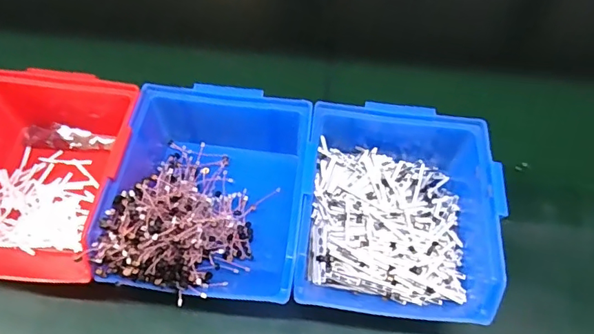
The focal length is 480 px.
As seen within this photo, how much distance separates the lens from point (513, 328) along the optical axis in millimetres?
333

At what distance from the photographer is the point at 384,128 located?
36.3 centimetres

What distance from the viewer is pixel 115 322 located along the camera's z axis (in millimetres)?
320

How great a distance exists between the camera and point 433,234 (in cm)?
33.7

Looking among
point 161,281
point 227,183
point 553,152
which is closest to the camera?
point 161,281

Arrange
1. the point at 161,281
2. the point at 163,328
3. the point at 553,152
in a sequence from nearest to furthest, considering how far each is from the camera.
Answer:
the point at 161,281, the point at 163,328, the point at 553,152

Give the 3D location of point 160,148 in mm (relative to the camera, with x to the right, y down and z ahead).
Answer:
(-108, -14, 377)

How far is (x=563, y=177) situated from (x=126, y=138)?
346mm

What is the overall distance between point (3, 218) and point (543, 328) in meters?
0.39

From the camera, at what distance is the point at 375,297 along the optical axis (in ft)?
1.03

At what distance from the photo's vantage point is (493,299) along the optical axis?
0.29 metres

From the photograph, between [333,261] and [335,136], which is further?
[335,136]

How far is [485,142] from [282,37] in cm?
85.0

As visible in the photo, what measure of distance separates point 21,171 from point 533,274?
15.41 inches

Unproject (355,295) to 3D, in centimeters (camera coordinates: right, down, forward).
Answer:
(3.9, 8.4, 31.4)

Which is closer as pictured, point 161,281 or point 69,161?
point 161,281

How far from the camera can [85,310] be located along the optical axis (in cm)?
32.2

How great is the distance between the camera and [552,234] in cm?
37.0

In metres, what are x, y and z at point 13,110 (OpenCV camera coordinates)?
(-0.225, -0.045, 0.380)

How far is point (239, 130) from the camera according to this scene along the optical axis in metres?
0.37

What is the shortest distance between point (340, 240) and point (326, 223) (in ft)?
0.05

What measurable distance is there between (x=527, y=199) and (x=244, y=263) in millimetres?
235

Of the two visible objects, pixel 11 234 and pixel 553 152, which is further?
pixel 553 152
